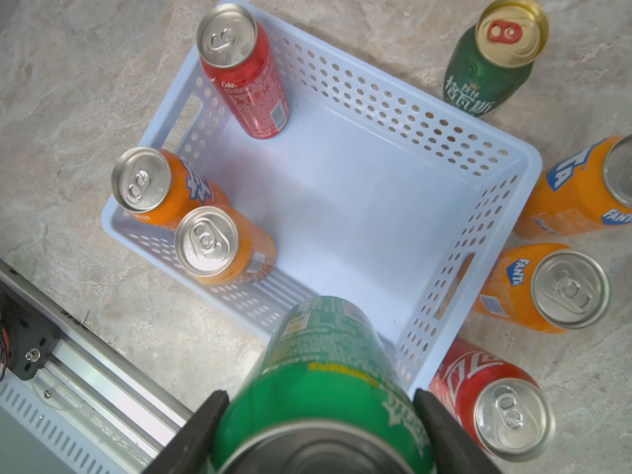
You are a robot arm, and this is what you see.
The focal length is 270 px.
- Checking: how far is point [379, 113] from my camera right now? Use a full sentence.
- In this image, the depth of point [379, 113] is roughly 30.0 cm.
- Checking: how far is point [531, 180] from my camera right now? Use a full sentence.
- In this image, the depth of point [531, 180] is roughly 22.7 cm.
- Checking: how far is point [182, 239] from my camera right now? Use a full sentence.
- In this image, the depth of point [182, 239] is roughly 22.3 cm.
